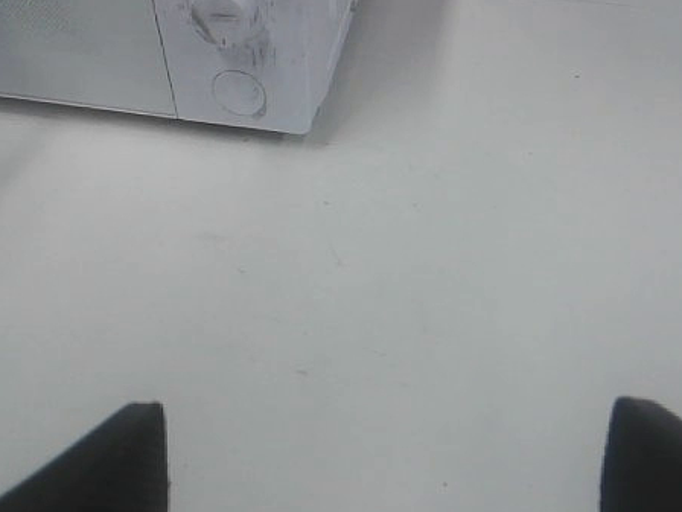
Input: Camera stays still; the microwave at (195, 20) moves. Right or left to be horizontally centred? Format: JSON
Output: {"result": "right"}
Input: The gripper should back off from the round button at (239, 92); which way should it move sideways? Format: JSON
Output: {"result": "right"}
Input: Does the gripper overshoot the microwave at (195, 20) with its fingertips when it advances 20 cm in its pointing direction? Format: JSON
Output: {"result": false}
